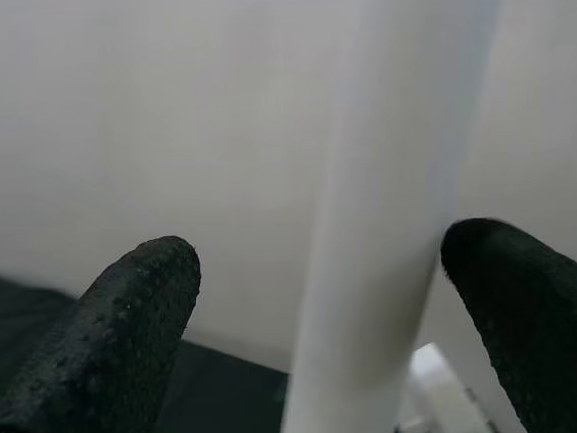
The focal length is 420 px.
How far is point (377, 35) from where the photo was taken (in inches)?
3.26

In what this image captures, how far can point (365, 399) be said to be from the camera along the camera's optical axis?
99 mm

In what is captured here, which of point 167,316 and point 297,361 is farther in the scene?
point 297,361

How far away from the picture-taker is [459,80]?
0.084 meters

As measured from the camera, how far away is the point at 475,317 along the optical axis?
90 mm

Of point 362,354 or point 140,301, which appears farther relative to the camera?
point 362,354

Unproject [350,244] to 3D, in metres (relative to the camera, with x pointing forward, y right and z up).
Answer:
(0.092, 0.014, -0.006)

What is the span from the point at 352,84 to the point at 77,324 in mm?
68

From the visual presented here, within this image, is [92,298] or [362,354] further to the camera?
[362,354]

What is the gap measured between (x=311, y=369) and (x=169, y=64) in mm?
367

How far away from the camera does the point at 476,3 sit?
8.0 cm

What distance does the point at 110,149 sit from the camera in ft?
1.468

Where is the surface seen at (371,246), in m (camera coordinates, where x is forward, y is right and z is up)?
(0.091, 0.018, -0.007)

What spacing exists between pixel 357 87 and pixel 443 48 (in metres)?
0.018

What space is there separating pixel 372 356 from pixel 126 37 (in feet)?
1.328

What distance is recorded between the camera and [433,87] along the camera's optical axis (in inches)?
3.24

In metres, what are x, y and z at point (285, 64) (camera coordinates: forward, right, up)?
(0.367, -0.002, 0.135)

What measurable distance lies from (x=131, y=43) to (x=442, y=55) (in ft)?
1.280

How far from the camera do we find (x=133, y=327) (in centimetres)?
6.6

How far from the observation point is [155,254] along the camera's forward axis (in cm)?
8.4

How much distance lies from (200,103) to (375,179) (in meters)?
0.347
